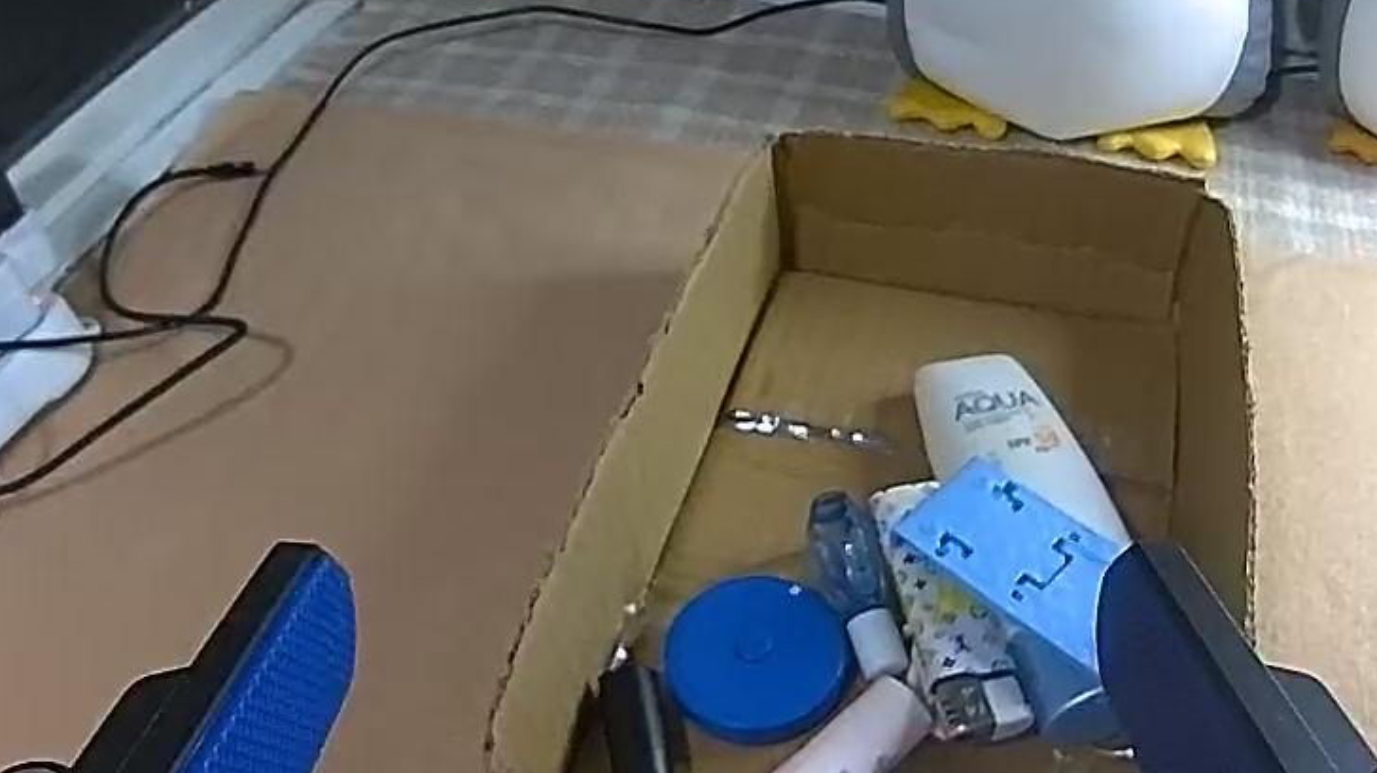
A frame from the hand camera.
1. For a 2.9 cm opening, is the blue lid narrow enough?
No
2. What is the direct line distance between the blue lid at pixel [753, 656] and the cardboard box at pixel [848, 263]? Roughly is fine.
18 cm
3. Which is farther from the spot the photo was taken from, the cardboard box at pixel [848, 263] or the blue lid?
The cardboard box
